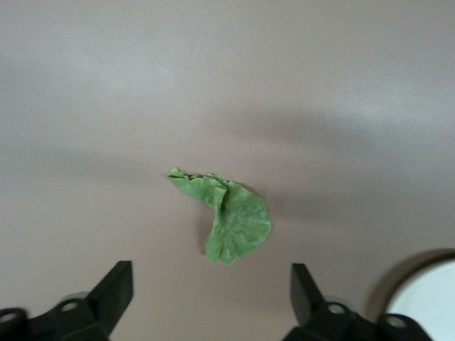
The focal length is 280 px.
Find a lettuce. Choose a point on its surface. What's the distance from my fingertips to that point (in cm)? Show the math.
Where the fingertips would meet: pixel (212, 277), depth ≈ 16.4 cm
Lettuce: pixel (232, 217), depth ≈ 34.5 cm
Forward = object depth - fingertip depth = 34.5 - 16.4 = 18.1 cm
Right of the fingertips ≈ 1.3 cm
Down from the fingertips ≈ -0.8 cm
Total distance = √(forward² + right² + down²) = √(18.1² + 1.3² + (-0.8)²) = 18.2 cm
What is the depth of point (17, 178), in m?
0.339
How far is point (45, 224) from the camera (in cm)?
35.5
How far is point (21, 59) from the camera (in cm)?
30.2
